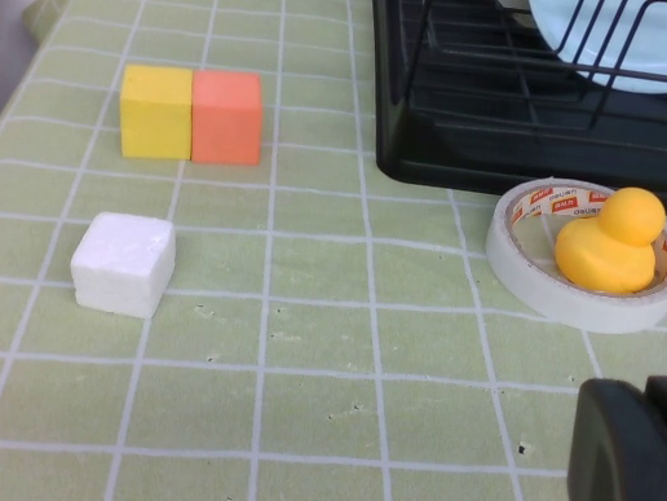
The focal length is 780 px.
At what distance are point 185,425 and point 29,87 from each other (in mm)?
256

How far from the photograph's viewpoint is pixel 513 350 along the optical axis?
0.34 m

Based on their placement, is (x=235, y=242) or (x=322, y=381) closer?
(x=322, y=381)

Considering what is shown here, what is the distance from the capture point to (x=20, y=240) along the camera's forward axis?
0.36 m

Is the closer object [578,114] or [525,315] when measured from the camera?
[525,315]

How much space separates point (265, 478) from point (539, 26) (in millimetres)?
357

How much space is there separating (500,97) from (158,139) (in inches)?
7.98

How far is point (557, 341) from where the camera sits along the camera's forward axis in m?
0.35

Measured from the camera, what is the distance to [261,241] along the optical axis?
376 mm

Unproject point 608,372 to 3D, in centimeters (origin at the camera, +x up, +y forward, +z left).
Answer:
(-5.2, 33.7, -11.8)

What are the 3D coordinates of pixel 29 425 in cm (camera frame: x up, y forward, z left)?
(-6.3, 28.5, 11.0)

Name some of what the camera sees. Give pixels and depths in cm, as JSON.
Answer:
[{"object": "white block", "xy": [120, 260], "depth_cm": 31.8}]

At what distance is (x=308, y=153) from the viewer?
0.44 meters

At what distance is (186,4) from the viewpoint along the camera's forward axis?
561 millimetres

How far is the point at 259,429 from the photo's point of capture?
0.966 feet

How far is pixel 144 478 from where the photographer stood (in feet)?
0.90

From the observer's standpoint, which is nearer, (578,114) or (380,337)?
(380,337)

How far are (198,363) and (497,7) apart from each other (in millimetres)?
362
